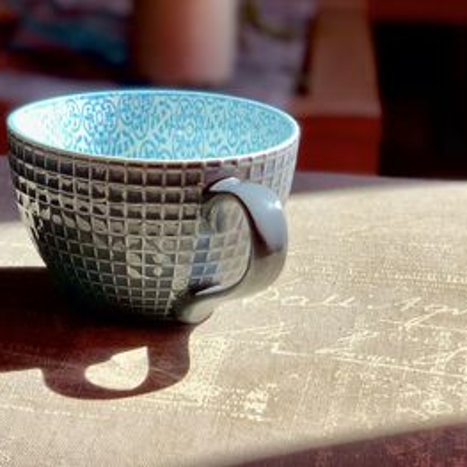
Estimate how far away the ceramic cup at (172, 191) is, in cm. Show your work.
Edges: (8, 166), (296, 166)
Real size ≈ 10.2 cm
Size in pixels = 296 - 8 = 288 px
Focal length ≈ 1330 px
Depth = focal length · real size / size in pixels = 1330 · 10.2 / 288 = 47.1 cm
